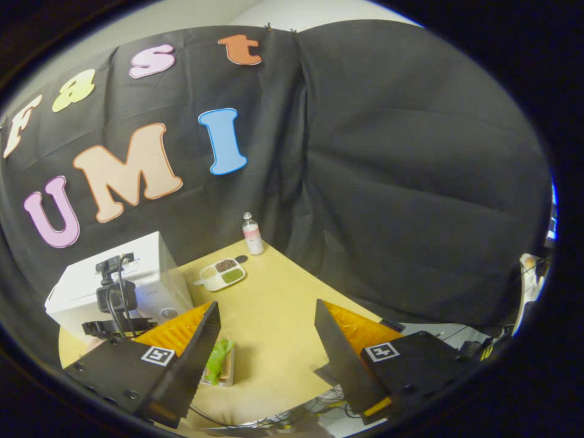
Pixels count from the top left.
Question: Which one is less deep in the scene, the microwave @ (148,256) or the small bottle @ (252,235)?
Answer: microwave

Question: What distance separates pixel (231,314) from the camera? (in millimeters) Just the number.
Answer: 491

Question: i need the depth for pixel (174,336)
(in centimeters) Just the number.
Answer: 7.7

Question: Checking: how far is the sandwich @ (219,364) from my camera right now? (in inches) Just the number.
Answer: 11.5

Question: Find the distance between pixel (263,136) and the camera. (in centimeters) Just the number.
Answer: 78.3

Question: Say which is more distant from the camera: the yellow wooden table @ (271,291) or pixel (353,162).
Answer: pixel (353,162)

